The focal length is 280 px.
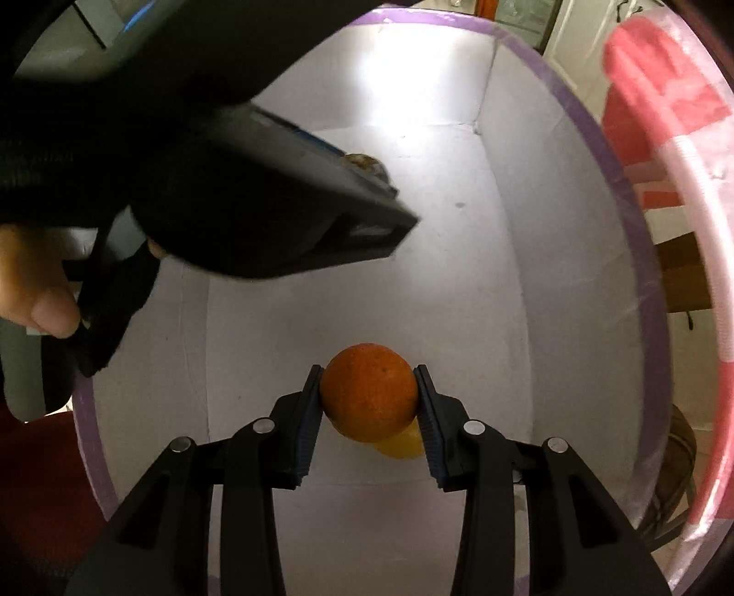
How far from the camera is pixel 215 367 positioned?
0.619 feet

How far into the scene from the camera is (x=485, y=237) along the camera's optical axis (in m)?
0.194

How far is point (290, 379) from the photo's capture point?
184 mm

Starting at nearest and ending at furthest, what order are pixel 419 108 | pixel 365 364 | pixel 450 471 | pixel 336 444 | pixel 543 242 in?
pixel 450 471 → pixel 365 364 → pixel 543 242 → pixel 336 444 → pixel 419 108

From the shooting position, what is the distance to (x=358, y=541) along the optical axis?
154mm

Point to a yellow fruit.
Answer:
(401, 442)

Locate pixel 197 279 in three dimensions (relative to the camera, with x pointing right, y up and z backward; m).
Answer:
(-0.131, 0.018, -0.188)

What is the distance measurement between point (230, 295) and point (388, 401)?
0.522ft

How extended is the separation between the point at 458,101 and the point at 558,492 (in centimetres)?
26.6

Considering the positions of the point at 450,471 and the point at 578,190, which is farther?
the point at 578,190

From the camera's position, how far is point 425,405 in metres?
0.091

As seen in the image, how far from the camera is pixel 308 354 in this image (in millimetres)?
186

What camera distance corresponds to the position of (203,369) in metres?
0.184

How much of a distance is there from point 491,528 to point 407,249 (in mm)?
177

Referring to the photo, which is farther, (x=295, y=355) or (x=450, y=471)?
(x=295, y=355)

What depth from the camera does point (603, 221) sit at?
94mm

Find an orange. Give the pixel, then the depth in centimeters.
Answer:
(369, 391), 9.3 centimeters

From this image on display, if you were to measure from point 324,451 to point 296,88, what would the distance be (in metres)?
0.280

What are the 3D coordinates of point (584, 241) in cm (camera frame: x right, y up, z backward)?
(11.1, 3.2, -11.1)
